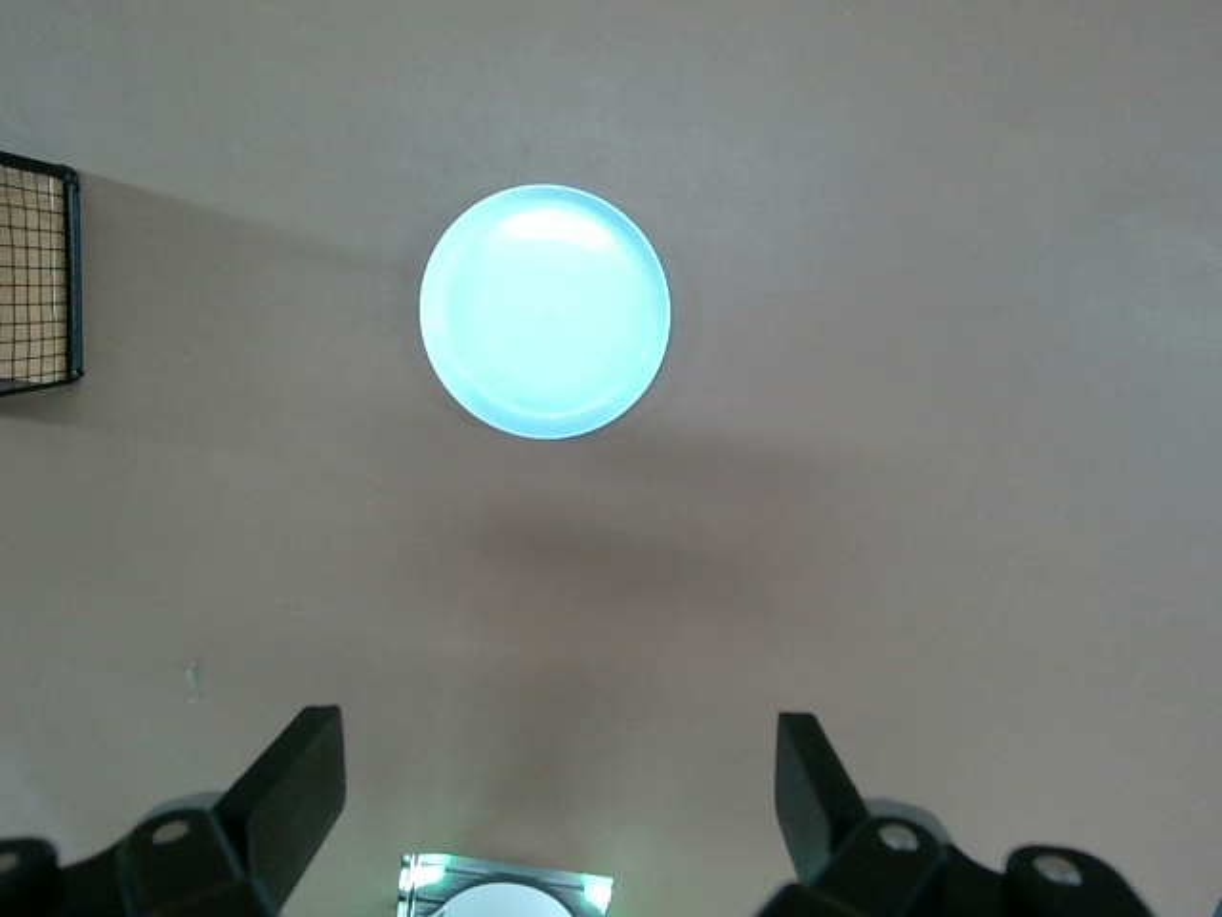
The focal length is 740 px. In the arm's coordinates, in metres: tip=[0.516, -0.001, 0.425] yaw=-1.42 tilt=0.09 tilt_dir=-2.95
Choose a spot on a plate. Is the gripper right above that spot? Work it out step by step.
Plate: pixel (545, 297)
Spot straight below the gripper: (593, 426)
Gap right in the image ~ -0.036 m
Gap up in the image ~ 0.097 m
Image right, in the arm's axes = (cos(yaw), sin(yaw)) = (cos(-1.42), sin(-1.42)) = (0.150, -0.989)
Image up, in the arm's axes = (-sin(yaw), cos(yaw)) = (0.989, 0.150)
Move = gap right * image right + gap up * image up = -0.036 * (0.150, -0.989) + 0.097 * (0.989, 0.150) = (0.091, 0.050) m
Goal = tip + move = (0.516, -0.001) + (0.091, 0.050) = (0.607, 0.049) m
Distance to move = sqrt(0.091**2 + 0.050**2) = 0.104 m
Lined up (within 0.02 m)? 0.104 >= 0.02, so no
